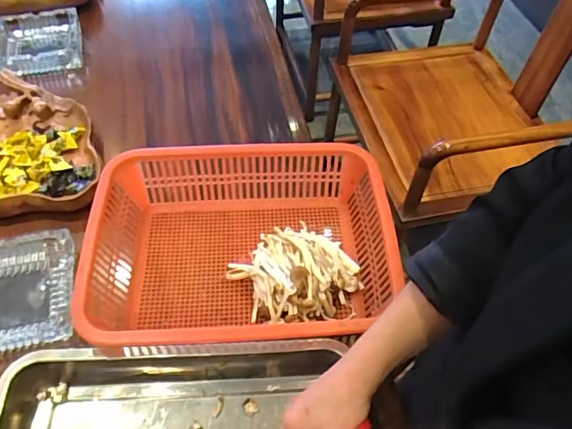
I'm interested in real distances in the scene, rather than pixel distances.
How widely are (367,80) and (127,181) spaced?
0.872 meters

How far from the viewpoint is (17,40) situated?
0.947 m

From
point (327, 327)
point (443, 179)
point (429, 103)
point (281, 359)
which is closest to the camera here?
point (327, 327)

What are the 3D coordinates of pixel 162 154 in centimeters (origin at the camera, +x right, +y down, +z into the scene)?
(-17.0, -8.3, 65.8)

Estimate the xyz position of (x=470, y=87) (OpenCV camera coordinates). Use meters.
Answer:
(0.533, -0.368, 1.363)

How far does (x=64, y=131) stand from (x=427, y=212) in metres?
0.765

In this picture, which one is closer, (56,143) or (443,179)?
(56,143)

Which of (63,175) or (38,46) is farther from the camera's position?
(38,46)

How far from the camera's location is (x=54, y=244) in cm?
65.3

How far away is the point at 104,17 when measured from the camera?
1.107 m

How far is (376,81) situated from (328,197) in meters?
0.749

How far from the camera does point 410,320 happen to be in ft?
1.306

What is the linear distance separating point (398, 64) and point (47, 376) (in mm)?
1208

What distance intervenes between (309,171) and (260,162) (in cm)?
7.3

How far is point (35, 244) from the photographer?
64.5 cm

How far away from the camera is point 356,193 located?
68.4cm

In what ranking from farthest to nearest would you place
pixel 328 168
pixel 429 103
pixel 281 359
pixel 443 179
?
pixel 429 103 > pixel 443 179 > pixel 328 168 > pixel 281 359

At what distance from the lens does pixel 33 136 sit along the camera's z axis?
0.736m

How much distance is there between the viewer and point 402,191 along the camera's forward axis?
1.119 metres

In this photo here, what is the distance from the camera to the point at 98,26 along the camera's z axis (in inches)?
43.44

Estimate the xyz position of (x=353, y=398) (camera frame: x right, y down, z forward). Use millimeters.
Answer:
(56, 153, 395)

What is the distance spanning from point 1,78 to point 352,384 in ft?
2.566
